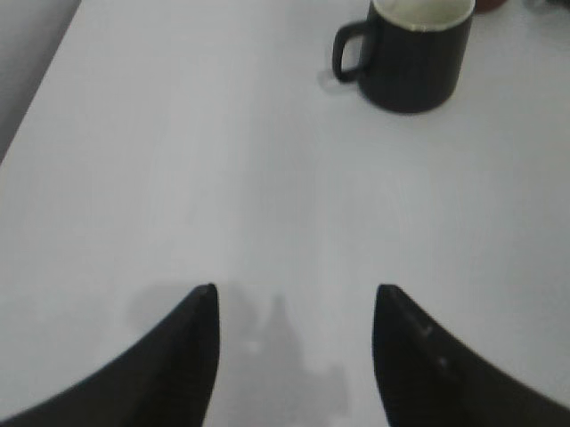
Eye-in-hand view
Query: At what distance from the camera does the surface at 498,337 appear (cm)?
Result: 28.7
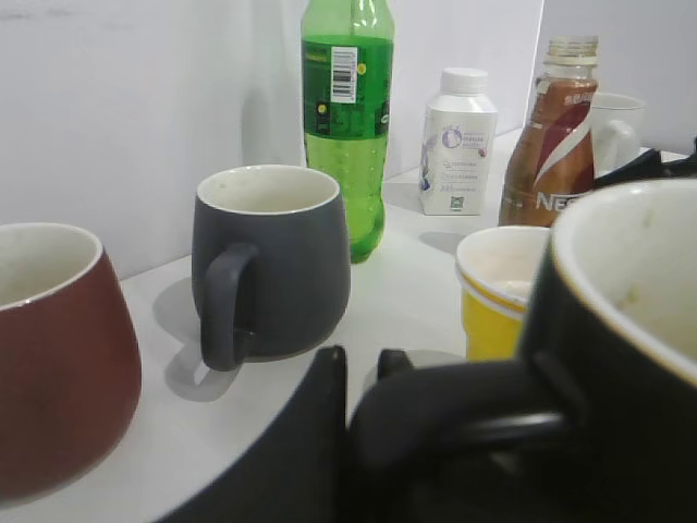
Query: At what distance from the camera does the surface at 190,214 appear (cm)?
Result: 39.6
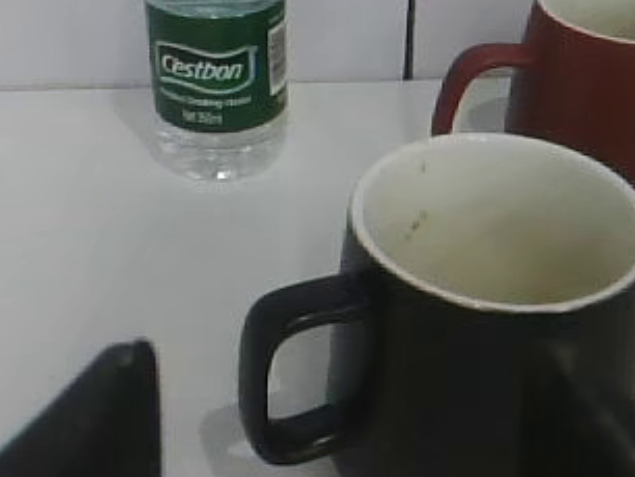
Query: At what distance from the camera does the surface at 247,162 appear (cm)?
Result: 43.8
